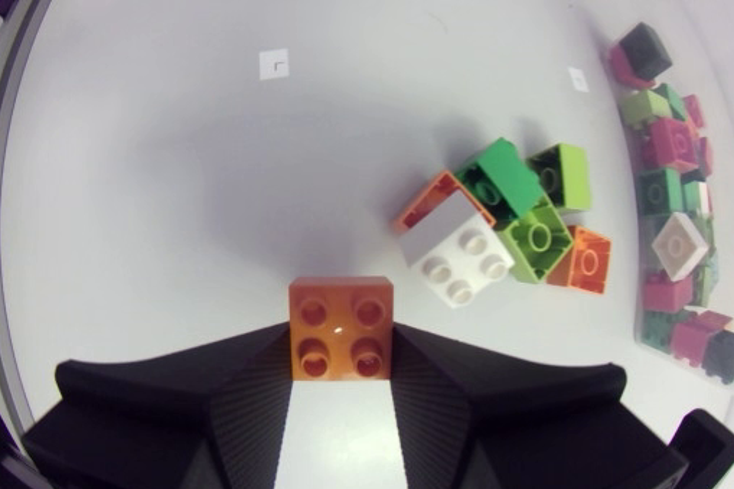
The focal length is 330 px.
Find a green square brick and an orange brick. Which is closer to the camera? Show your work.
Green square brick: at (558, 165), depth ≈ 13.1 cm
Orange brick: at (341, 307), depth ≈ 10.3 cm
Compare the depths: 10.3 < 13.1
Closer to the camera: orange brick
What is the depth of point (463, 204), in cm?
11.1
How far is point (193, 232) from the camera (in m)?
0.144
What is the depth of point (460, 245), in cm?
10.7
